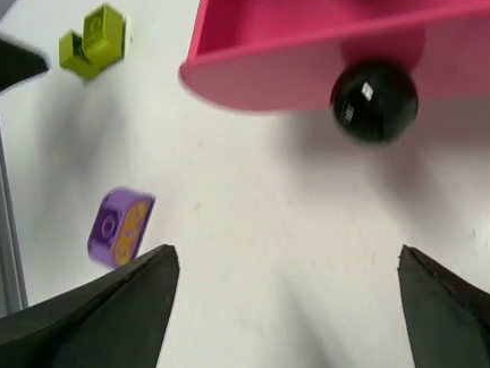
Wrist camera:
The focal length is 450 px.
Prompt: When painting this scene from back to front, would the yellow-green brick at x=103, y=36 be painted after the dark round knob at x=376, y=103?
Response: no

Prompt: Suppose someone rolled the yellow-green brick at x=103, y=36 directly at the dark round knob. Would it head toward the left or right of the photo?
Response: right

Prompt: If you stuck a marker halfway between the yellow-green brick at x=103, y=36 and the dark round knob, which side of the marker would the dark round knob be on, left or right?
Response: right

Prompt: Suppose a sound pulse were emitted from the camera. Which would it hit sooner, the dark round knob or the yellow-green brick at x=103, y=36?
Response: the dark round knob

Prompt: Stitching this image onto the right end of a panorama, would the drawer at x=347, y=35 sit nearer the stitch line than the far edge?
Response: no

